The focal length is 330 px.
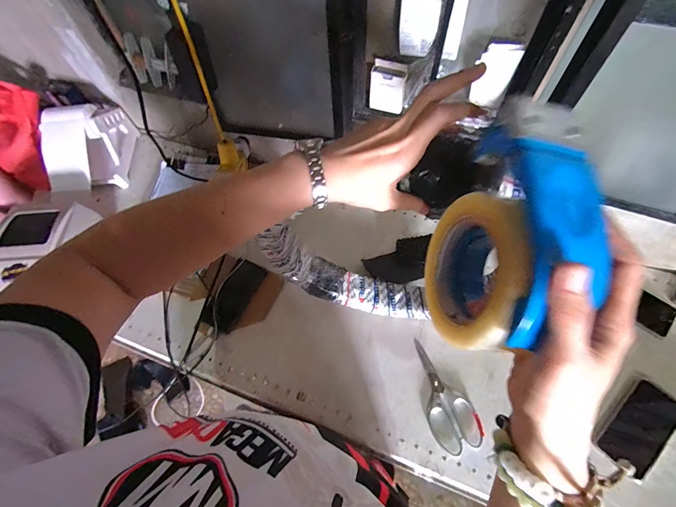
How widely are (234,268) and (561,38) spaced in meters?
0.701

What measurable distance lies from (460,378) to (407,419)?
0.128 metres

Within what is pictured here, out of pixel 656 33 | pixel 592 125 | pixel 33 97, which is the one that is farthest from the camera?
pixel 33 97

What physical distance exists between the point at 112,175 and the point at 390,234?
764 millimetres

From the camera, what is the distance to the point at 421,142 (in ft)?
0.908

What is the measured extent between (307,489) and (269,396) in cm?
45.6

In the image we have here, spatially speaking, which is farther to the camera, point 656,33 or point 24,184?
point 24,184

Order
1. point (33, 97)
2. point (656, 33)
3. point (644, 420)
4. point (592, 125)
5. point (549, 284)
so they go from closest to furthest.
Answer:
point (549, 284) → point (656, 33) → point (592, 125) → point (644, 420) → point (33, 97)

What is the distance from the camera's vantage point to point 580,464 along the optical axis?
20.8 cm

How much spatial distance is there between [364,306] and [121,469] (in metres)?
0.526

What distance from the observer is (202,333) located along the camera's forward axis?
0.701m

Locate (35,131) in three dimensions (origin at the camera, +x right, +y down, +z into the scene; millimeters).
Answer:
(-755, -304, 830)

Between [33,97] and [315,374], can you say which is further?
[33,97]

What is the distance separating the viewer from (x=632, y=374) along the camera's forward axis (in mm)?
636

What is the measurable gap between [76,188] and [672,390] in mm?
1339

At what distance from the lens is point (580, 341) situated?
17.9 centimetres

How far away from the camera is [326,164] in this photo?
0.939ft

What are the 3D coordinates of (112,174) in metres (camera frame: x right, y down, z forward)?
(-0.613, -0.214, 0.903)

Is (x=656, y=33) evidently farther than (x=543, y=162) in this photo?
Yes

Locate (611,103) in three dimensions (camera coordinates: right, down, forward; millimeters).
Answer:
(472, -259, 573)

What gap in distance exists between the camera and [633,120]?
567 millimetres

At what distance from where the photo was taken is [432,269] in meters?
0.296

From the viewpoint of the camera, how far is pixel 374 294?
26.55 inches
